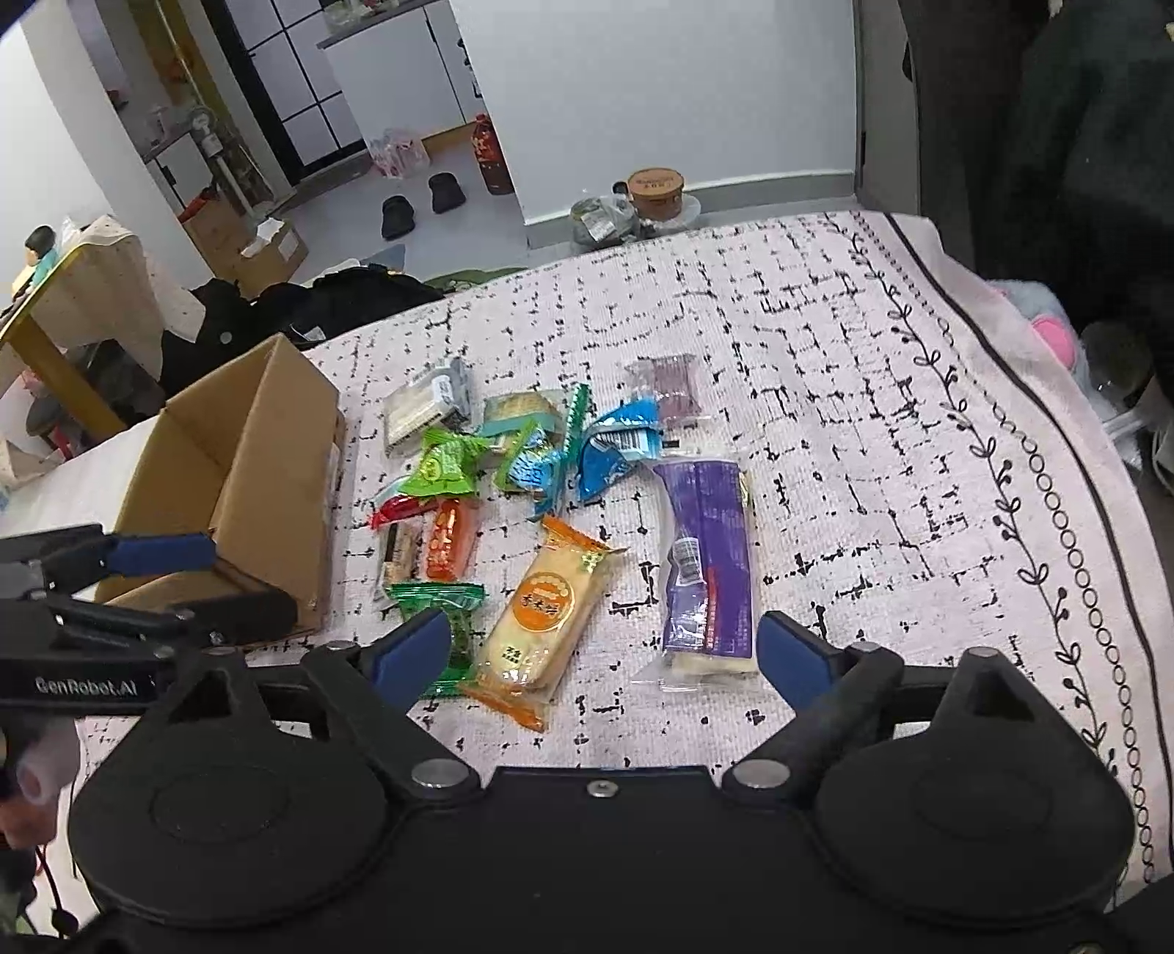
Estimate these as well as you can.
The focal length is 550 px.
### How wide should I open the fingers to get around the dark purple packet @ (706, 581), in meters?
0.039 m

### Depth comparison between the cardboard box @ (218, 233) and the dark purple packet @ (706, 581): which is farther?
the cardboard box

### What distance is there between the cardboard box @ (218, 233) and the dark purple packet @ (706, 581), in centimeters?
208.7 cm

